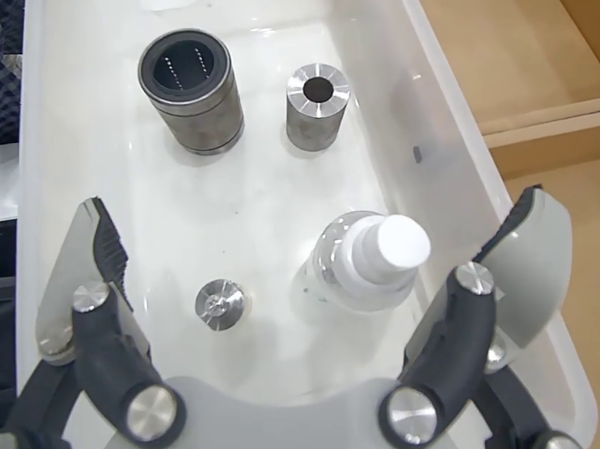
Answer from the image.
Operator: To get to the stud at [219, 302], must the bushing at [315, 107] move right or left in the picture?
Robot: left
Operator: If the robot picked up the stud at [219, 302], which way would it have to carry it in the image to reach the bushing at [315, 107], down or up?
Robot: up
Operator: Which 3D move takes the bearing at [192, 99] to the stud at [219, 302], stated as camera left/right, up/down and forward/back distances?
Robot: 16mm right, 105mm down and 9mm back
